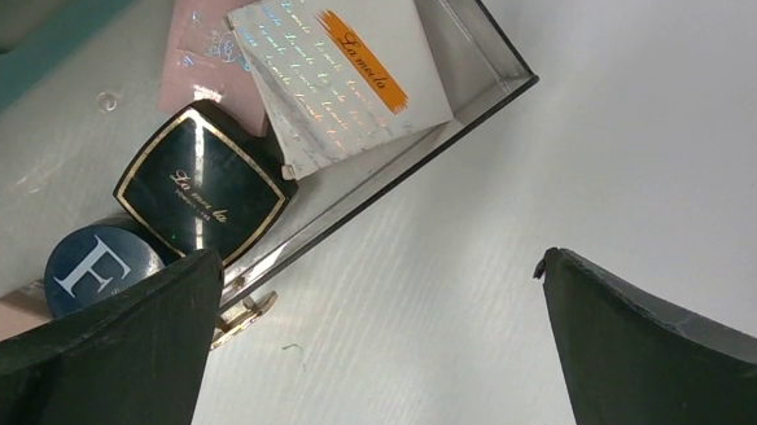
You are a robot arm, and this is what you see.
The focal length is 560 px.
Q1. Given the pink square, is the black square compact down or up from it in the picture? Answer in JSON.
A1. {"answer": "down"}

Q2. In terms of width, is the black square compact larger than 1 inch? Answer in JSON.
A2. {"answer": true}

